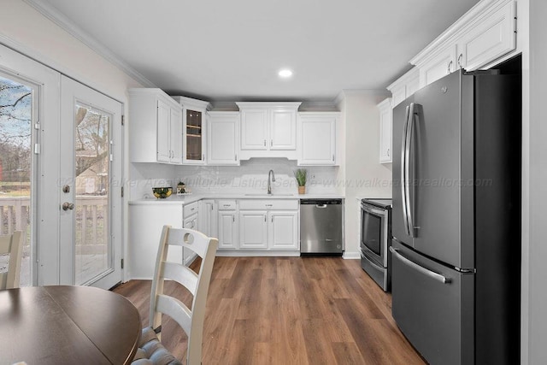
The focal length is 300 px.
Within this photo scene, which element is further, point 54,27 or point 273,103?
point 273,103

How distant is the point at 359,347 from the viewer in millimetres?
2076

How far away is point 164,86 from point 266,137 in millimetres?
1622

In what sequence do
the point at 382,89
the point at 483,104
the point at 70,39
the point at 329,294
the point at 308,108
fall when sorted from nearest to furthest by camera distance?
the point at 483,104
the point at 70,39
the point at 329,294
the point at 382,89
the point at 308,108

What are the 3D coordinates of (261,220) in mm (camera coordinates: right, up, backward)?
(-172, -574, -4473)

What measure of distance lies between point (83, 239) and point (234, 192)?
2.62m

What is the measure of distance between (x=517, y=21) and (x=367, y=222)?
2.47 metres

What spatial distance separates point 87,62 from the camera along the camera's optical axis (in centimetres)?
268

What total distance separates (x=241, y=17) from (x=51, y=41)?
4.72ft

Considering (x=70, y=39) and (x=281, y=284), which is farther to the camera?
(x=281, y=284)

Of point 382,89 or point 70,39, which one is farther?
point 382,89

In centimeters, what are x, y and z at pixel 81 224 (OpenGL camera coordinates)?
(-171, -37, -267)

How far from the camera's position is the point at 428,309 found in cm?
182

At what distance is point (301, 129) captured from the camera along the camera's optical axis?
4.68 meters

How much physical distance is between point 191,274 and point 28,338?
0.53 metres

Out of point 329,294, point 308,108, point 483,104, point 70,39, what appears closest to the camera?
point 483,104

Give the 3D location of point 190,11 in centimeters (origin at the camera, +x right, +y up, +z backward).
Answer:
(-63, 128, -225)

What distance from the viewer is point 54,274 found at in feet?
7.57

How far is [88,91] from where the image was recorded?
8.81 ft

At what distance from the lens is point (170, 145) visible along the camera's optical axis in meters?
4.00

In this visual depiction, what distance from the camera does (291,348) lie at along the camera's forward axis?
206 centimetres

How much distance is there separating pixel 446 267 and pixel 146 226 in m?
3.02

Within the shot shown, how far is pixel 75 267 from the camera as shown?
2.58 m
